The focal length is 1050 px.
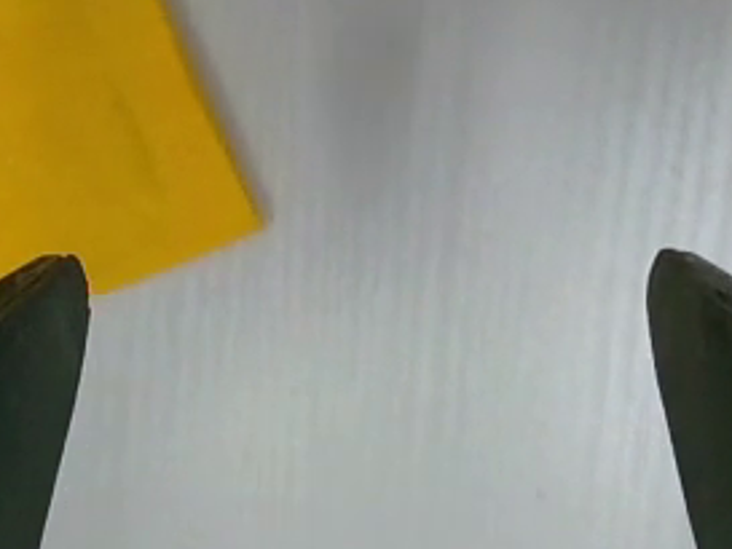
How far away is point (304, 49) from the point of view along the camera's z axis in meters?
0.211

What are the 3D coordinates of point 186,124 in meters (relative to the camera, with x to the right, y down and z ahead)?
(-0.037, -0.031, 0.215)

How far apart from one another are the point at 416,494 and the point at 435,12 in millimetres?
110

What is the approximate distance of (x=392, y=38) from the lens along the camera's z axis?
21.1cm

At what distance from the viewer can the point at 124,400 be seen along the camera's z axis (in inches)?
9.30

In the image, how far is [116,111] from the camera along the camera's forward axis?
0.701 ft

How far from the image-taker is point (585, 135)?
219 millimetres

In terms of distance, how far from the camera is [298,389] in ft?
0.777

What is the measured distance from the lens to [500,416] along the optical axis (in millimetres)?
241

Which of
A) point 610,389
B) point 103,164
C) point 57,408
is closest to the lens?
point 57,408

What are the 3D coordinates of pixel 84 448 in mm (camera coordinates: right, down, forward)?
(-63, 39, 240)

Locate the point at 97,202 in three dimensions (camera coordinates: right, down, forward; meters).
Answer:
(-0.057, -0.015, 0.220)

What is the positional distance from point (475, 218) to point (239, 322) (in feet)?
0.184

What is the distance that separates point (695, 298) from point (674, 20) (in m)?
0.100

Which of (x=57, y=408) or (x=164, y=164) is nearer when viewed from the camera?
(x=57, y=408)

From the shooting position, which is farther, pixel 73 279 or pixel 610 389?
pixel 610 389

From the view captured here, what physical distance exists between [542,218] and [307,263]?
0.051 m

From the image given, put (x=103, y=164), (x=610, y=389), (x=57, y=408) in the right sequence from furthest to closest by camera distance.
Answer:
(x=610, y=389), (x=103, y=164), (x=57, y=408)

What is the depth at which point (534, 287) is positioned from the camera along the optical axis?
230mm

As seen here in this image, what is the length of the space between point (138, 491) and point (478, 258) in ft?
0.307

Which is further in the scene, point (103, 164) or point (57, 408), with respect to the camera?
point (103, 164)

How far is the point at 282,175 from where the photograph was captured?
220mm

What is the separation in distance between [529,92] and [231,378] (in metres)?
0.090
